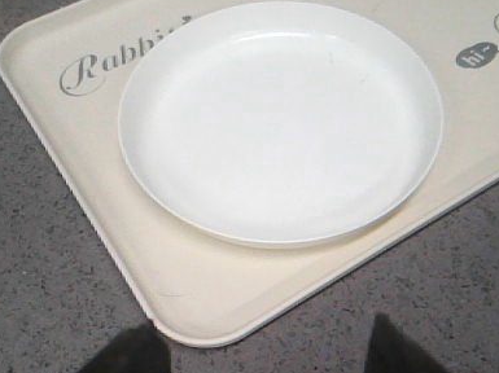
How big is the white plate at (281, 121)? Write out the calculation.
Actual size ≈ 18.1 cm
Opposite edges: (119, 124), (441, 124)
Apparent size = 441 − 119 = 322 px
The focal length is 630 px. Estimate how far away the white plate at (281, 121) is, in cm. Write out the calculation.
Depth = focal length × actual size / apparent size = 630 × 18.1 / 322 = 35.4 cm
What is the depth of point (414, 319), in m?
0.306
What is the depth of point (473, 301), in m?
0.310
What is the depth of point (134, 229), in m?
0.341
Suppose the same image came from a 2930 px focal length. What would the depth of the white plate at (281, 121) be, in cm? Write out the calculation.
Depth = focal length × actual size / apparent size = 2930 × 18.1 / 322 = 164.7 cm
